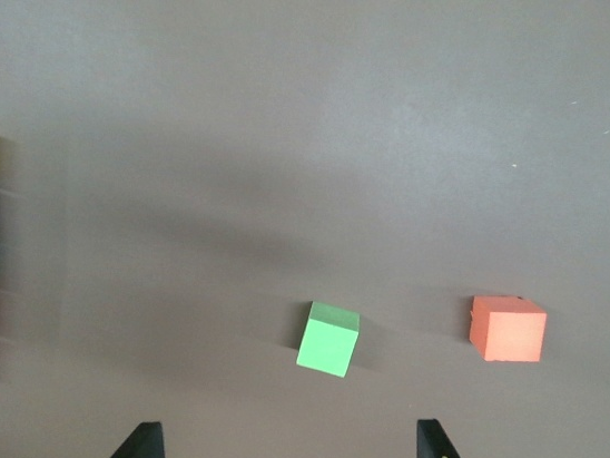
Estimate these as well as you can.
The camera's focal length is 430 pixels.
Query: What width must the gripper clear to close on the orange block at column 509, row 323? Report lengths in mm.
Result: Approximately 80 mm.
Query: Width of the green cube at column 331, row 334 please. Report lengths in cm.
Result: roughly 5.8 cm
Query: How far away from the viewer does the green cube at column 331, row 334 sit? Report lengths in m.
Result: About 0.489 m.
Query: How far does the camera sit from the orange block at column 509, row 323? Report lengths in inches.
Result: It's about 18.7 in away.
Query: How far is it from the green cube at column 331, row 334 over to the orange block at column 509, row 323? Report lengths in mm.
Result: Around 197 mm, point to point.
